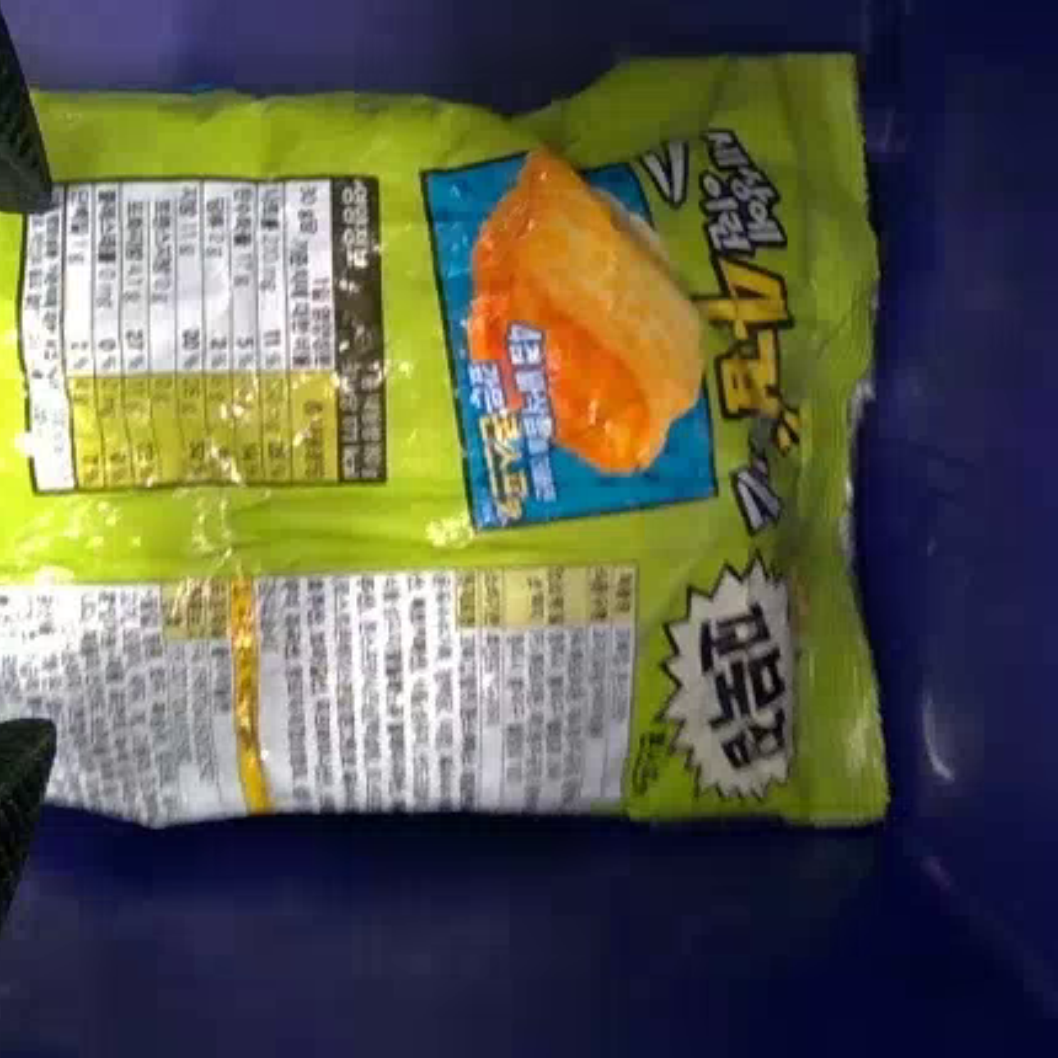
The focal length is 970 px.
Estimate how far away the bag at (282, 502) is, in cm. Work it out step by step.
Physical size: about 13.8 cm
Opposite edges: (281, 96), (284, 810)
Size in pixels = sqrt((284 - 281)^2 + (810 - 96)^2) = 714 px
Depth = focal length * physical size / size in pixels = 970 * 13.8 / 714 = 18.7 cm
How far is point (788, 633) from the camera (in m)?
0.203
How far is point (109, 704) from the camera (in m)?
0.184
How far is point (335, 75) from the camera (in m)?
0.210
